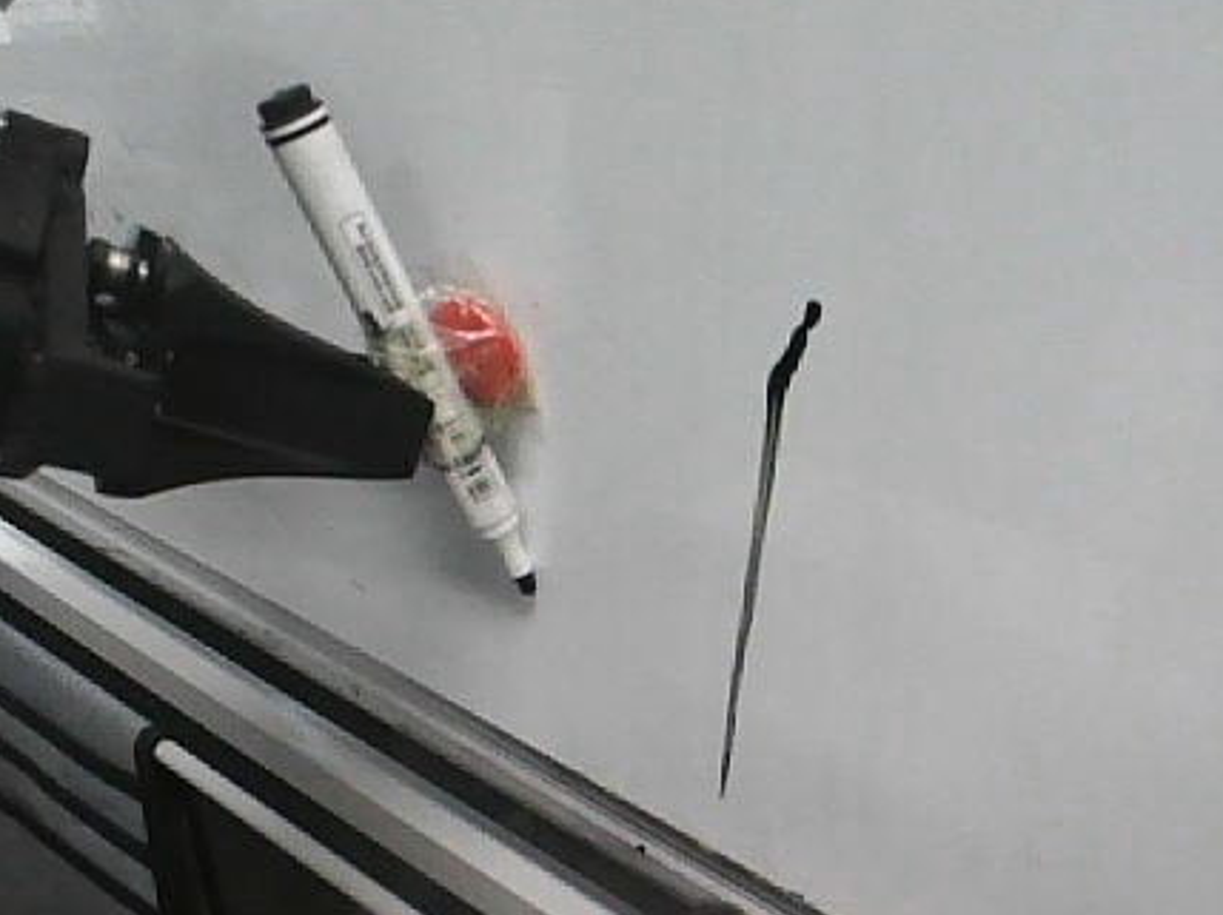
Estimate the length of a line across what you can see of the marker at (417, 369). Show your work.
Physical size: about 13.5 cm
Edge pixels: (280, 91), (528, 595)
Size in pixels = sqrt((528 - 280)^2 + (595 - 91)^2) = 562 px
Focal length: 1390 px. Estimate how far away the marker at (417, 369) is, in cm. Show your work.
Distance from the camera = focal length * physical size / size in pixels = 1390 * 13.5 / 562 = 33.4 cm
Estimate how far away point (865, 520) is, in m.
0.293
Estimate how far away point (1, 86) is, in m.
0.468
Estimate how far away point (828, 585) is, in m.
0.306
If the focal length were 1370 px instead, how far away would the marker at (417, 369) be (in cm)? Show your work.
Distance from the camera = focal length * physical size / size in pixels = 1370 * 13.5 / 562 = 32.9 cm
